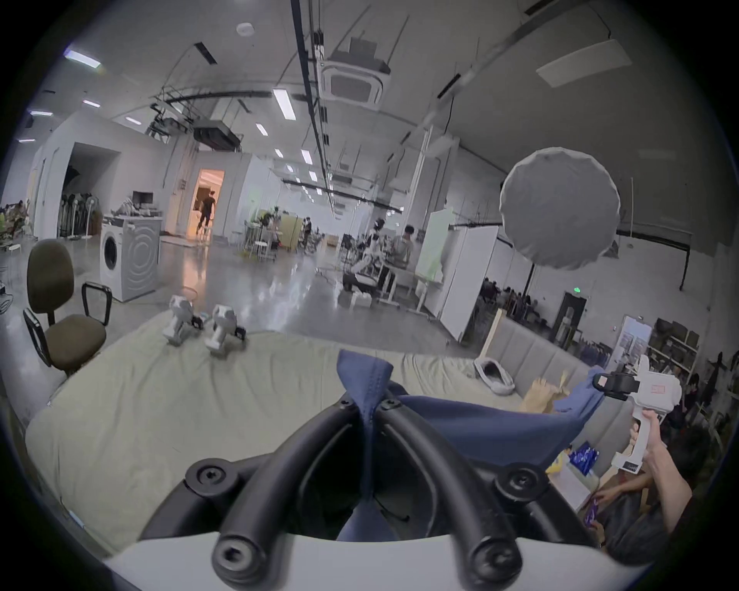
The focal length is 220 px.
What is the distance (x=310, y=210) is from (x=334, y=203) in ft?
2.678

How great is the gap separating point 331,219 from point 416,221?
2.783 meters

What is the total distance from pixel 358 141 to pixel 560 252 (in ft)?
23.643

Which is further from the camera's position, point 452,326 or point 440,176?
point 440,176

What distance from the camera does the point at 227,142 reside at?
14.910 ft

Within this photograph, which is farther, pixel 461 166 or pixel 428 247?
pixel 461 166

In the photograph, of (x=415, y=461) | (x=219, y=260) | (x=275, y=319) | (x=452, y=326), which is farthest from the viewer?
(x=219, y=260)

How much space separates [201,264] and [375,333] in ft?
11.598

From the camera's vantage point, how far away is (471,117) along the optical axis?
12.521 ft

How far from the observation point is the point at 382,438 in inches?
3.09

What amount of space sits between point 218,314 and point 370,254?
12.155ft

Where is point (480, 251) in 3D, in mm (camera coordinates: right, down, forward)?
(1628, -659, 2913)

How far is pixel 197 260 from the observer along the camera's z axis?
3.462 metres

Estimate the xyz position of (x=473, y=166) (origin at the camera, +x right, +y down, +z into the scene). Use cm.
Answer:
(344.0, -430.5, 589.8)

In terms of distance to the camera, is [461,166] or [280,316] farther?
[461,166]

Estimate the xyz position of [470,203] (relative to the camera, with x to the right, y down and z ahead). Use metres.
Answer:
(3.344, -3.098, 6.351)

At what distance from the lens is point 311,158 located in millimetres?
6259

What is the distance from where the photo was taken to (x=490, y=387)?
99.1 centimetres

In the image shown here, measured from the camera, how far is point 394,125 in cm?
519.7

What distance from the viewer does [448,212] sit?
3.956 metres

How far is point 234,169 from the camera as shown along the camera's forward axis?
5171 millimetres

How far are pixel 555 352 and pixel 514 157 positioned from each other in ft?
21.538

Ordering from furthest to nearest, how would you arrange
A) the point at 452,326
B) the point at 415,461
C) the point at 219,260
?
the point at 219,260, the point at 452,326, the point at 415,461
